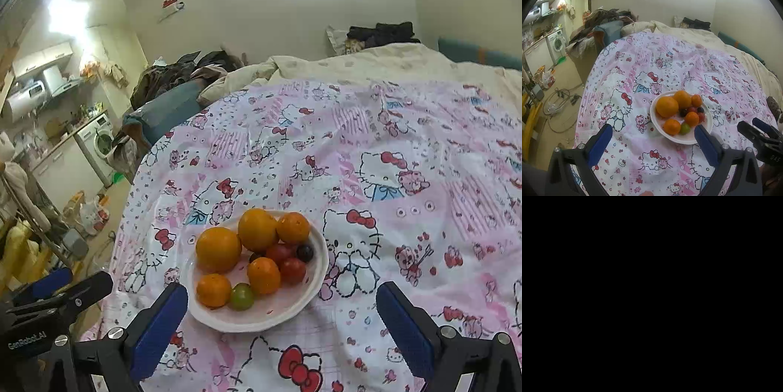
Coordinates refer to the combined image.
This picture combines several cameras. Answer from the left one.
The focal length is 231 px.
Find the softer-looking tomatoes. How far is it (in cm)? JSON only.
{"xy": [293, 270], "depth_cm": 26.5}
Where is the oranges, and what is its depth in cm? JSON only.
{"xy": [218, 248], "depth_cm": 28.9}
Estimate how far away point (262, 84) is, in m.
0.805
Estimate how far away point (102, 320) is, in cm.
27.7
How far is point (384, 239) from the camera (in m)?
0.268
